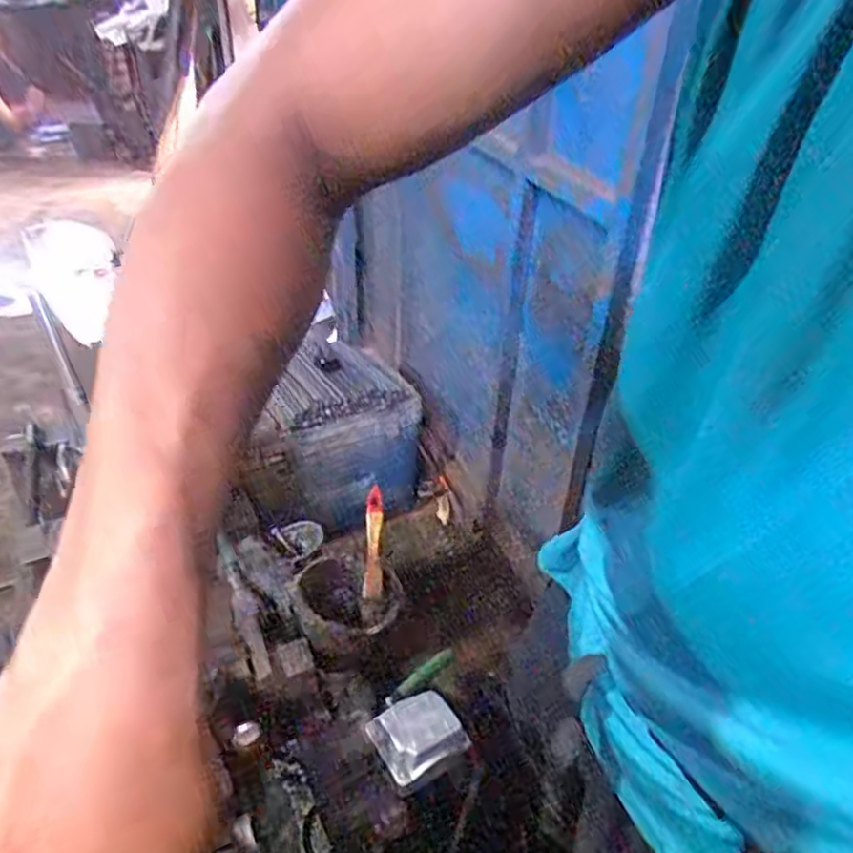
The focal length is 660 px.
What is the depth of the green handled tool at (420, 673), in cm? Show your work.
Edge pixels: (385, 702), (454, 654)
True span across the view ~ 9.5 cm
Span in the image = sqrt((454 - 385)**2 + (702 - 654)**2) = 84 px
Depth = focal length * true span / span in the image = 660 * 9.5 / 84 = 74.6 cm
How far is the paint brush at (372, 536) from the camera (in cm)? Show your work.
Edge pixels: (377, 484), (372, 601)
True span across the view ~ 14.3 cm
Span in the image = sqrt((377 - 372)**2 + (601 - 484)**2) = 117 px
Depth = focal length * true span / span in the image = 660 * 14.3 / 117 = 80.7 cm
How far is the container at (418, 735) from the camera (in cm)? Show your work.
Edge pixels: (381, 761), (457, 716)
True span across the view ~ 8.9 cm
Span in the image = sqrt((457 - 381)**2 + (761 - 716)**2) = 88 px
Depth = focal length * true span / span in the image = 660 * 8.9 / 88 = 66.8 cm
